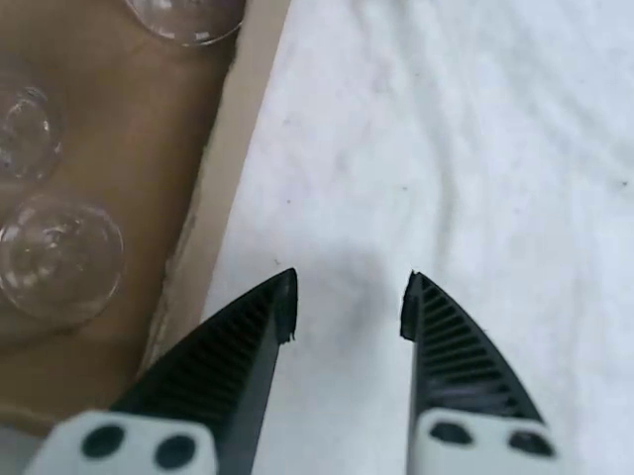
Q: Checking: how far is the surface at (504, 394) from my camera right now in inches? Leave out the unit.
A: 3.5
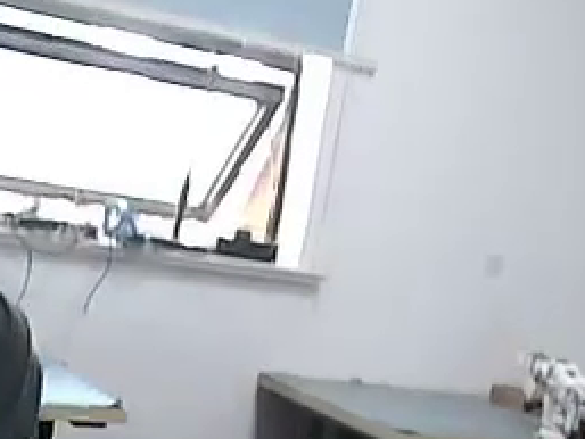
Q: Checking: how far is the surface at (456, 189) from my camera right now in inches? Leave out the unit.
A: 90.8
